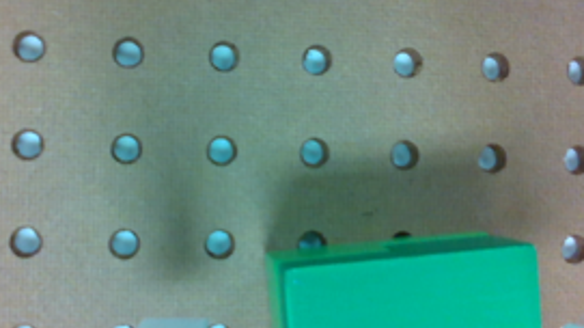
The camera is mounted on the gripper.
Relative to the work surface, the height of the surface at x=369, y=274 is 31 millimeters.
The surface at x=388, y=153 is 0 millimeters above the work surface.
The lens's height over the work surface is 178 millimeters.
